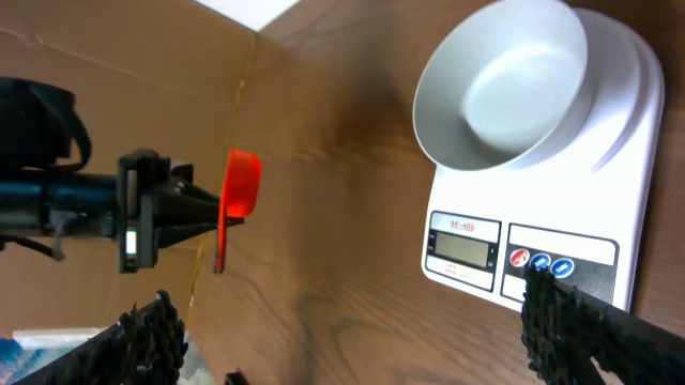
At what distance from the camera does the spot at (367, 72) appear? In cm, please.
48.3 centimeters
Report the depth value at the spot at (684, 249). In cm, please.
19.7 centimeters
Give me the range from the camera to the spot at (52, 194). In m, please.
0.272 meters
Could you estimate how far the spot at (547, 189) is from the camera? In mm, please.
240 millimeters
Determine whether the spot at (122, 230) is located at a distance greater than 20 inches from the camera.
no
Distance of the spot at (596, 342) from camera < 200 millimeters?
yes
